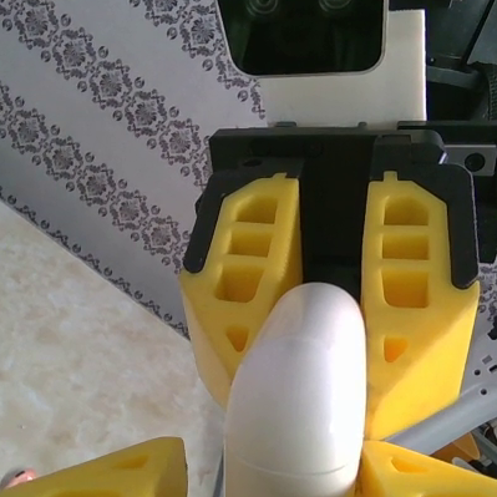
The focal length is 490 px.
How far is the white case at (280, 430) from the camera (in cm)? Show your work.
Actual size ≈ 2.1 cm
Edge pixels: (224, 430), (363, 430)
Size in pixels = 363 − 224 = 139 px
Distance = focal length × actual size / size in pixels = 490 × 2.1 / 139 = 7.4 cm
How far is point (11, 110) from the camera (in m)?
0.691
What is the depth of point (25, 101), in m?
0.685
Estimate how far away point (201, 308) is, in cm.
11.2
